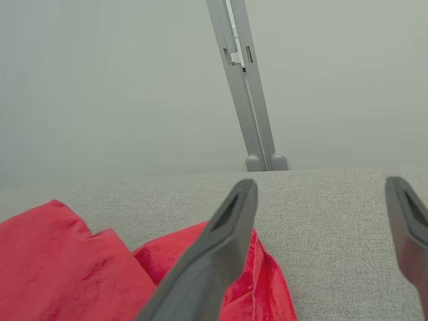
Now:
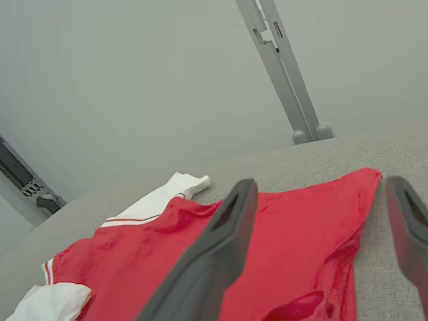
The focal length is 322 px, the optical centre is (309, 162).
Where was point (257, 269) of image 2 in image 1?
hidden
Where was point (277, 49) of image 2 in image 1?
[244, 69]
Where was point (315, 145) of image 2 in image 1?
[273, 175]
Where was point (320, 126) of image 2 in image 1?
[276, 155]
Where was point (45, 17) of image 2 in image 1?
out of view
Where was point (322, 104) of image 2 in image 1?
[281, 132]
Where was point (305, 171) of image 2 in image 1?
[262, 202]
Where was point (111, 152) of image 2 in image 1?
[37, 147]
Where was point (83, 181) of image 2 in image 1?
out of view
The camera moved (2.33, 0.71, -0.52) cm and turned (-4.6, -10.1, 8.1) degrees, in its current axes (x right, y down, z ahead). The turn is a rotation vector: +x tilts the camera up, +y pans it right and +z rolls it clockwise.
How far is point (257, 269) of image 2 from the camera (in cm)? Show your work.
Same point in image 1: hidden, so can't triangulate
Depth by eye ≈ 28.5 cm
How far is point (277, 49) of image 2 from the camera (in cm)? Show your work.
Same point in image 1: (244, 69)
Lens distortion: small
With the camera's turn undone = (244, 69) rotated by (4.6, 10.1, -8.1) degrees = (286, 49)
Disparity in x = 286 - 277 = 9 px, too small to triangulate
Depth by eye ≈ 73.6 cm
